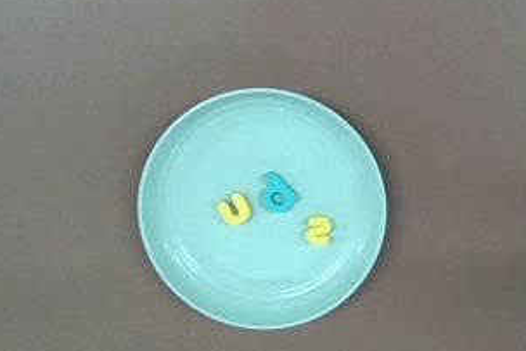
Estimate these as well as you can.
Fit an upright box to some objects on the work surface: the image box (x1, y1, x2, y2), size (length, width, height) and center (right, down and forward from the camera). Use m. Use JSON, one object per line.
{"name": "turquoise plate", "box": [137, 90, 386, 329], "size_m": [0.195, 0.194, 0.020], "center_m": [0.001, 0.028, 0.556]}

